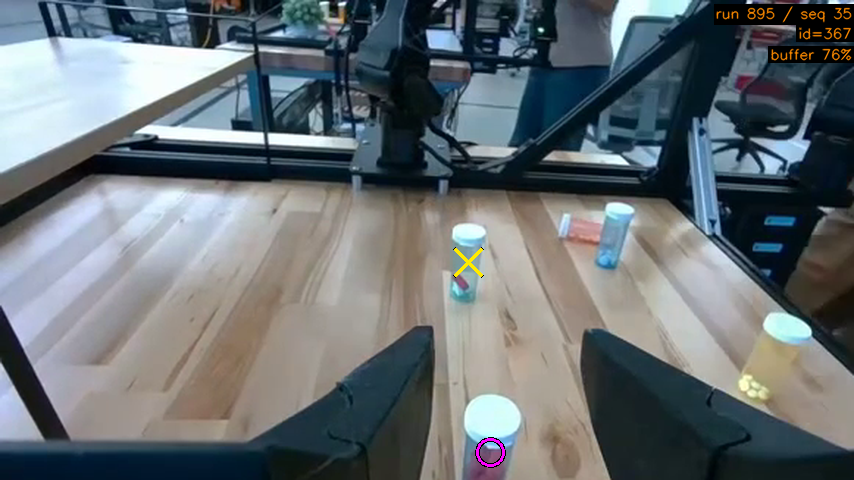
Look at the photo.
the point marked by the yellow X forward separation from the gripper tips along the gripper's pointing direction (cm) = 26.7
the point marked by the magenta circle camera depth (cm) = 21.8
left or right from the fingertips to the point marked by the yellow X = left
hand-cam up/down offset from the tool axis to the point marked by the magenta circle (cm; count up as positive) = -9.9
